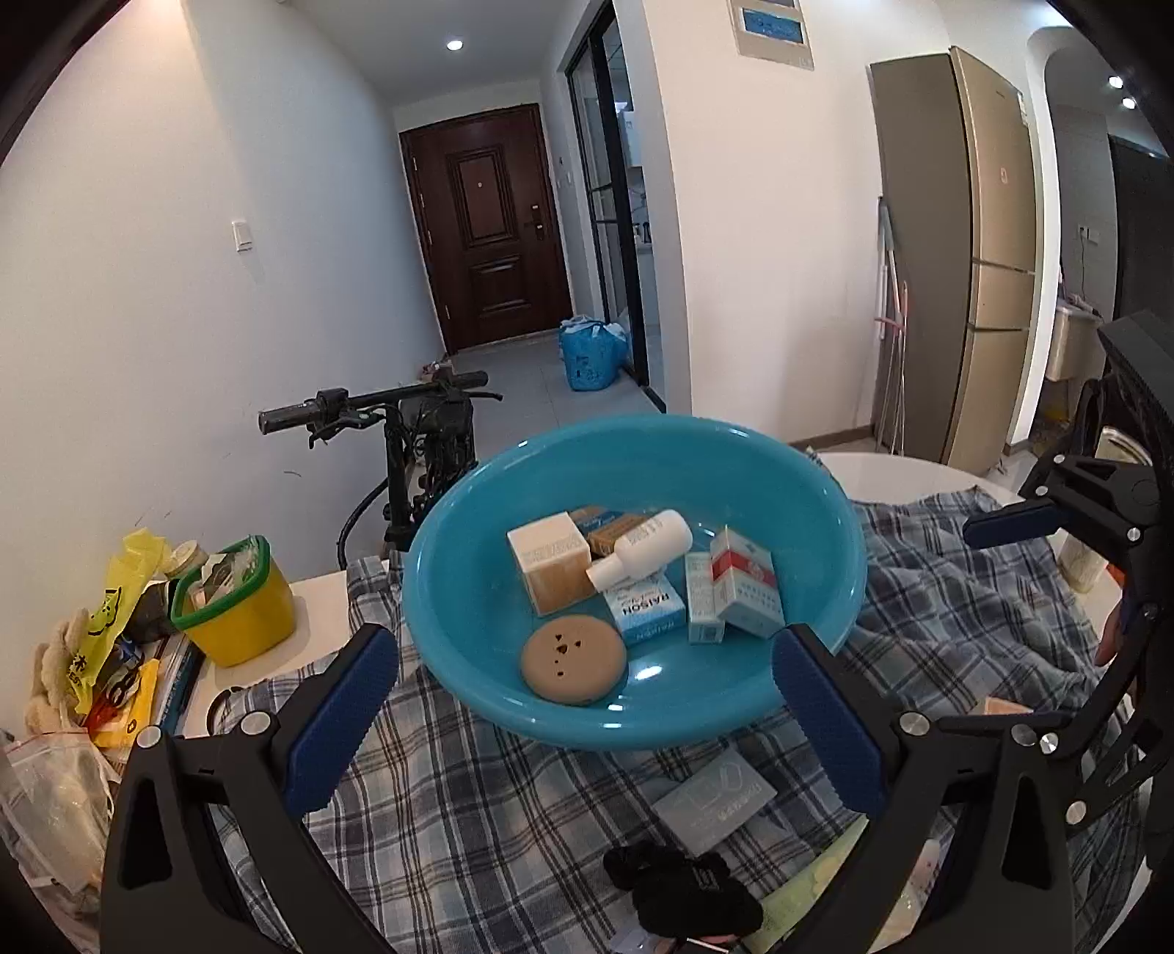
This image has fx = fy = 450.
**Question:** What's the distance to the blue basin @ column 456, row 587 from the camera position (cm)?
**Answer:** 35.0 cm.

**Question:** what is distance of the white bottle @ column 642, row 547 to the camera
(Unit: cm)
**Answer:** 35.8 cm.

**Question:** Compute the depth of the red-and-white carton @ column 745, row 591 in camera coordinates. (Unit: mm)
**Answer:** 321 mm.

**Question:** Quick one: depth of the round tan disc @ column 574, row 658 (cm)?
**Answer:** 33.0 cm.

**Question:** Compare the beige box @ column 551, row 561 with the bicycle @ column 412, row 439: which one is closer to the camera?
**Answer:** The beige box.

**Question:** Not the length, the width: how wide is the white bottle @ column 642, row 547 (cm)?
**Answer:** 4.0 cm.

